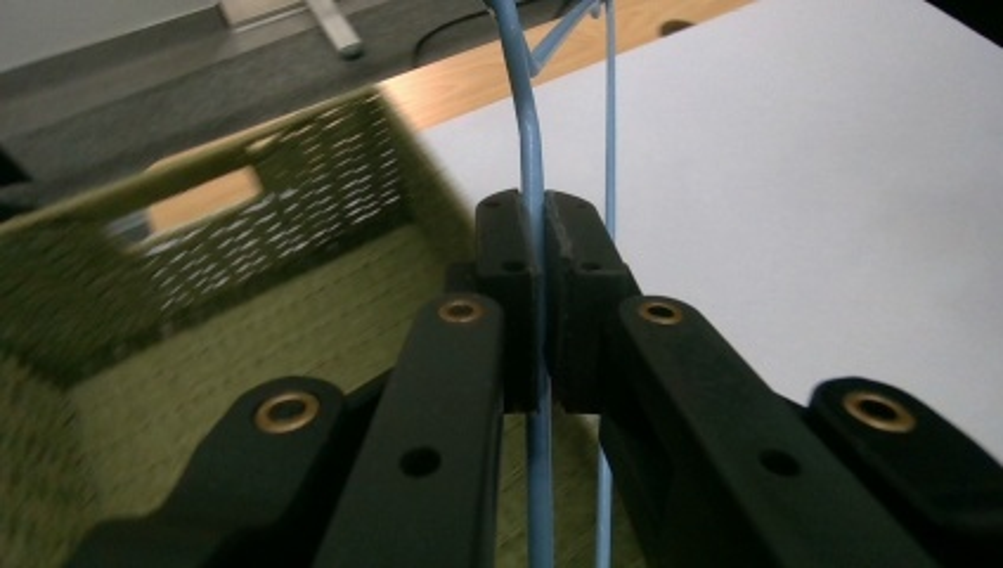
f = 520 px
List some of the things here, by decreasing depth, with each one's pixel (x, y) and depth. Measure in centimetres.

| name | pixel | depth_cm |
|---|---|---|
| white paper sheet | [822, 181] | 42.4 |
| green woven basket | [117, 358] | 33.3 |

